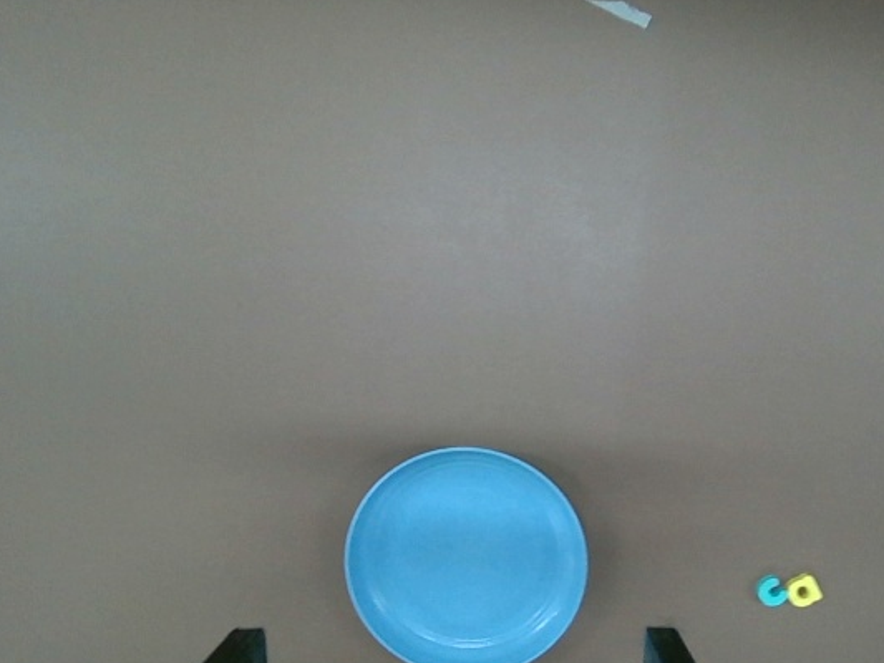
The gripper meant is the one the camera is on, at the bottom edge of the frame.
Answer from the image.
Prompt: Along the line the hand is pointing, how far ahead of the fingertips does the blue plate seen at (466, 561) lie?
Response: 371 mm

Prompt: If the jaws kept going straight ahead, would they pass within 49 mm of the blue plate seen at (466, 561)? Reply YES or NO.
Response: NO

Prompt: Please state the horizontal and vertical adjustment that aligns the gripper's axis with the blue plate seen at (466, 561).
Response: left 16 mm and down 107 mm

